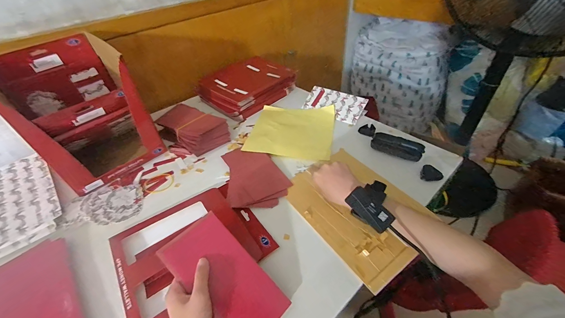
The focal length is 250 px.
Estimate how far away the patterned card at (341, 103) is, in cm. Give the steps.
Opposite edges: (308, 95), (364, 113)
Actual size ~ 17.2 cm
Apparent size = sqrt((364 - 308)**2 + (113 - 95)**2) = 59 px
Depth = focal length * actual size / apparent size = 250 * 17.2 / 59 = 72.9 cm
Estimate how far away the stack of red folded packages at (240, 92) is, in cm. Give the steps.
Opposite edges: (212, 107), (283, 65)
Actual size ~ 26.4 cm
Apparent size = sqrt((283 - 212)**2 + (107 - 65)**2) = 82 px
Depth = focal length * actual size / apparent size = 250 * 26.4 / 82 = 80.5 cm
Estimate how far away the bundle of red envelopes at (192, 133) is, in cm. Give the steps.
Opposite edges: (158, 117), (226, 142)
Actual size ~ 19.1 cm
Apparent size = sqrt((226 - 158)**2 + (142 - 117)**2) = 72 px
Depth = focal length * actual size / apparent size = 250 * 19.1 / 72 = 66.3 cm
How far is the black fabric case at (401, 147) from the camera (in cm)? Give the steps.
Opposite edges: (372, 138), (423, 154)
Actual size ~ 12.5 cm
Apparent size = sqrt((423 - 372)**2 + (154 - 138)**2) = 53 px
Depth = focal length * actual size / apparent size = 250 * 12.5 / 53 = 59.0 cm
